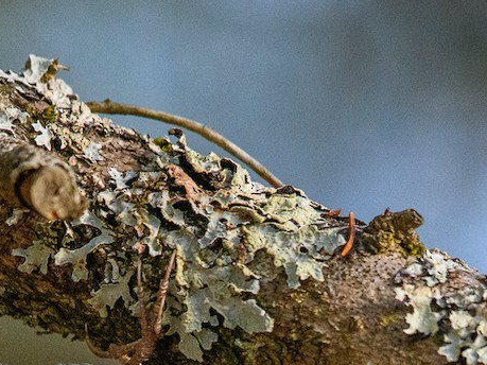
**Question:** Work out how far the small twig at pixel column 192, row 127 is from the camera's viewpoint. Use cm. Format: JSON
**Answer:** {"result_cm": 22.0}

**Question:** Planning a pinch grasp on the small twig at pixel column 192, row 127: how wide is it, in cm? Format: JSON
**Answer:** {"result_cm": 0.2}

